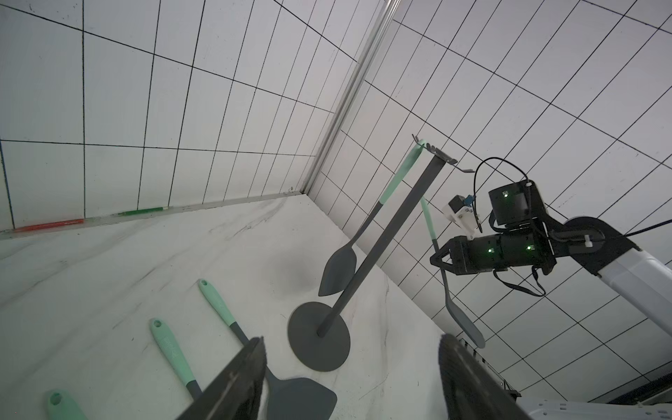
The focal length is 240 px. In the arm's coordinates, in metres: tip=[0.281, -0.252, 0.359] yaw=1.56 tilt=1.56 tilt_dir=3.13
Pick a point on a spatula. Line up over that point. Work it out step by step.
Spatula: at (299, 398)
Spot straight below the gripper: below the picture
Offset right in the picture ~ 0.091 m
Offset up in the picture ~ 0.143 m
Picture right, in the arm's axes = (cos(yaw), sin(yaw)) = (cos(1.56), sin(1.56)) = (0.011, 1.000)
Picture up, in the arm's axes = (-sin(yaw), cos(yaw)) = (-1.000, 0.011)
Move = offset right * picture right + offset up * picture up = 0.091 * (0.011, 1.000) + 0.143 * (-1.000, 0.011) = (-0.142, 0.093) m
Target = tip + move = (0.281, -0.252) + (-0.142, 0.093) = (0.139, -0.159) m
Distance to move = sqrt((-0.142)**2 + 0.093**2) = 0.170 m
Lined up before the move (within 0.02 m)? 0.170 >= 0.02, so no
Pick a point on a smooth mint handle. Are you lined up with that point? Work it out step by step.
Smooth mint handle: at (162, 333)
Spot straight below the gripper: below the picture
Offset right in the picture ~ -0.138 m
Offset up in the picture ~ 0.172 m
Picture right, in the arm's axes = (cos(yaw), sin(yaw)) = (cos(1.56), sin(1.56)) = (0.011, 1.000)
Picture up, in the arm's axes = (-sin(yaw), cos(yaw)) = (-1.000, 0.011)
Move = offset right * picture right + offset up * picture up = -0.138 * (0.011, 1.000) + 0.172 * (-1.000, 0.011) = (-0.174, -0.136) m
Target = tip + move = (0.281, -0.252) + (-0.174, -0.136) = (0.107, -0.388) m
Distance to move = sqrt((-0.174)**2 + (-0.136)**2) = 0.221 m
Lined up (within 0.02 m)? 0.221 >= 0.02, so no
